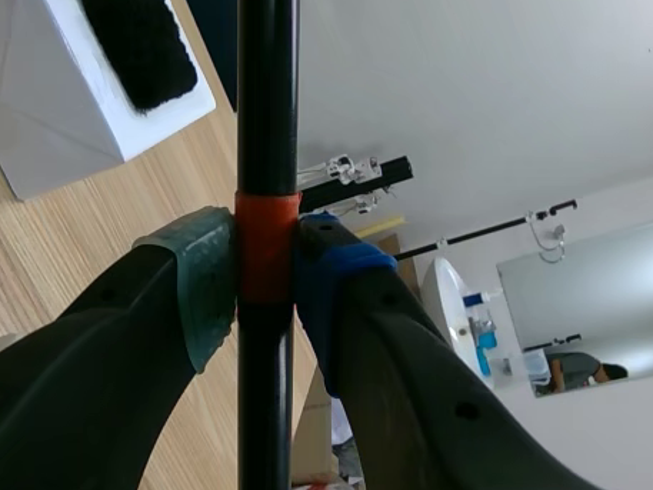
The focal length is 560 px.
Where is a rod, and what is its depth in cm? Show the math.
Pixel: (266, 50)
Opposite edges: (234, 221), (294, 221)
Size in pixels = 294 − 234 = 60 px
Real size ≈ 1.2 cm
Distance = focal length × real size / size in pixels = 560 × 1.2 / 60 = 11.2 cm
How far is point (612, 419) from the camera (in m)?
2.17
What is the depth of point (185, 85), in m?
0.39
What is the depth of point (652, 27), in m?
1.72
